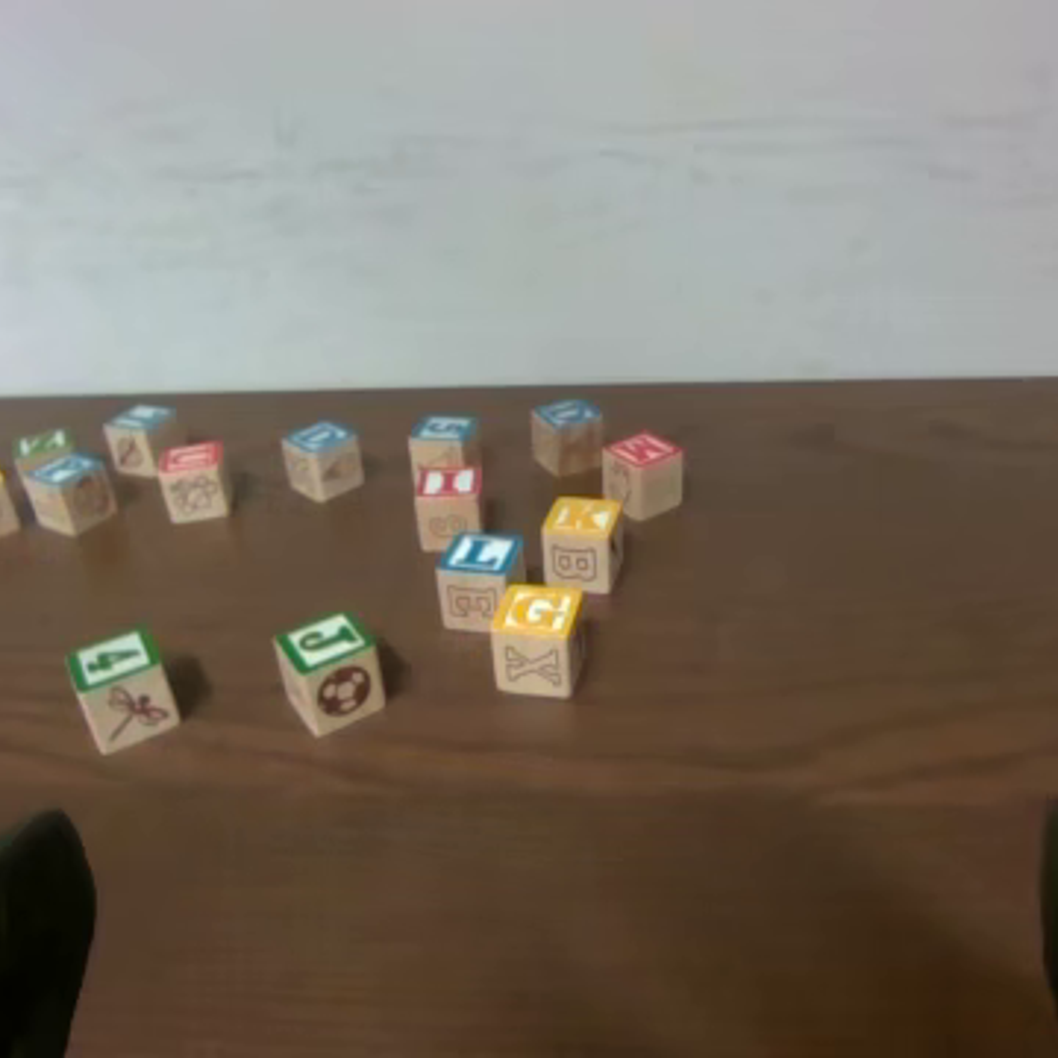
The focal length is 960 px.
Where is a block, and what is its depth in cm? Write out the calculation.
Pixel: (327, 662)
Edges: (314, 624), (353, 722)
Size in the image = sqrt((353 - 314)^2 + (722 - 624)^2) = 105 px
Real size: about 3.9 cm
Distance = focal length * real size / size in the image = 960 * 3.9 / 105 = 35.7 cm
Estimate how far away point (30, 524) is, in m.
0.501
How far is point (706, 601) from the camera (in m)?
0.411
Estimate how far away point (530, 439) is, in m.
0.555
